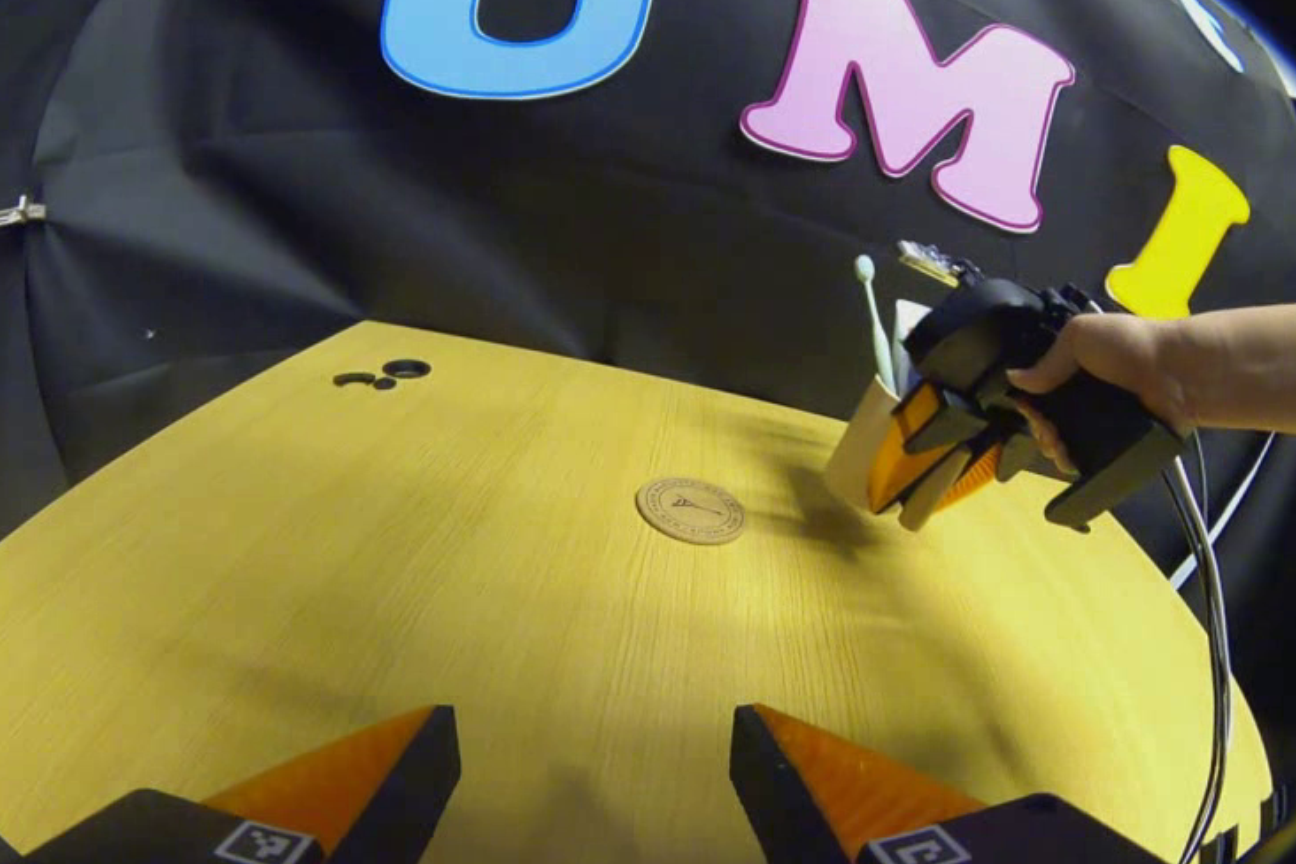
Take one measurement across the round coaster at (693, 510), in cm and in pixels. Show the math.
True span ~ 9.5 cm
Edge pixels: (635, 492), (744, 528)
Span in pixels = sqrt((744 - 635)**2 + (528 - 492)**2) = 115 px
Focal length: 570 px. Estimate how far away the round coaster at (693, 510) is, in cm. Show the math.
Distance = focal length * true span / span in pixels = 570 * 9.5 / 115 = 47.1 cm
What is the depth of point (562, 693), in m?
0.272
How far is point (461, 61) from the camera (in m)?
0.416
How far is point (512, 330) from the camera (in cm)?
68.1
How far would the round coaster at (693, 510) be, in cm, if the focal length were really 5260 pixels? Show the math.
Distance = focal length * true span / span in pixels = 5260 * 9.5 / 115 = 434.5 cm
